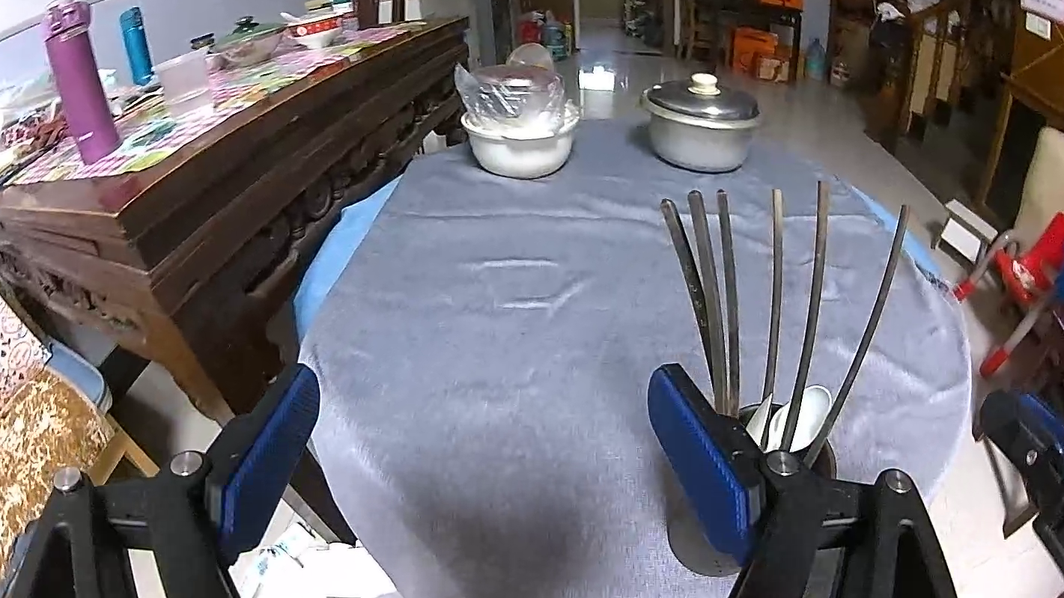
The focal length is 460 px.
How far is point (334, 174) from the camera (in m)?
0.622
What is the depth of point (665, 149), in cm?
70.4
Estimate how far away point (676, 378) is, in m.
0.106
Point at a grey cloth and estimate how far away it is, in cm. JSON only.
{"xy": [495, 330], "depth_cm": 43.7}
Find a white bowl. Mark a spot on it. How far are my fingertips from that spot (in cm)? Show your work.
Where the fingertips would meet: pixel (479, 363), depth ≈ 13.1 cm
White bowl: pixel (503, 154), depth ≈ 67.0 cm
Forward = object depth − fingertip depth = 67.0 − 13.1 = 53.9 cm
Right of the fingertips ≈ 3.5 cm
Down from the fingertips ≈ -16.7 cm
Total distance = √(forward² + right² + down²) = √(53.9² + 3.5² + (-16.7)²) = 56.5 cm
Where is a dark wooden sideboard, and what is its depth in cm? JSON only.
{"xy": [179, 259], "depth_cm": 35.4}
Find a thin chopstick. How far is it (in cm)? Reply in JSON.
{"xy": [803, 367], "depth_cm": 18.9}
